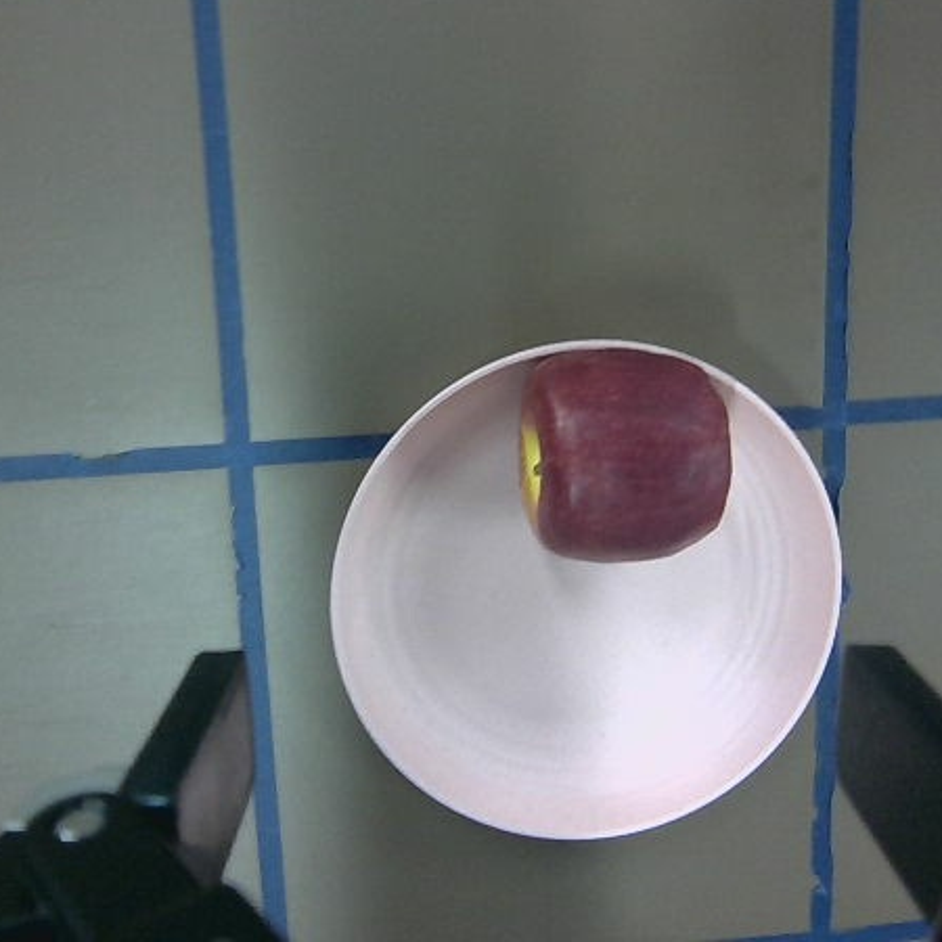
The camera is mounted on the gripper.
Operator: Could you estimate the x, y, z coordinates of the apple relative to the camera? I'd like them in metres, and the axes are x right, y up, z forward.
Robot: 0.050, 0.003, 0.321
